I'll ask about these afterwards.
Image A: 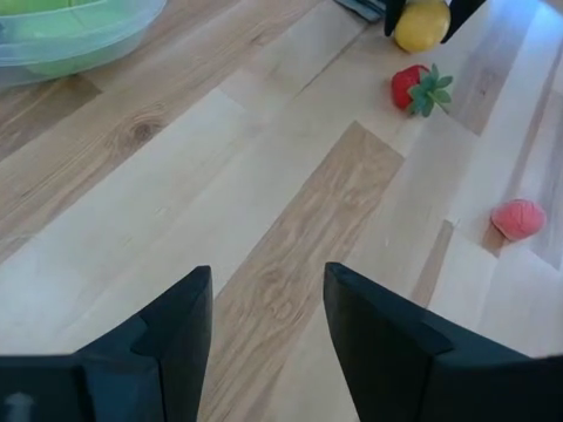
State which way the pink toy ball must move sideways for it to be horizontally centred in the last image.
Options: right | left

left

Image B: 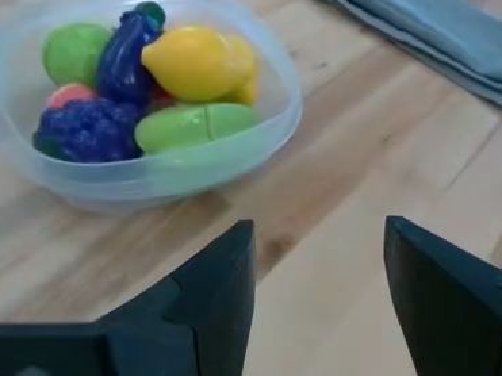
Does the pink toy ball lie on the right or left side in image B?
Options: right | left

left

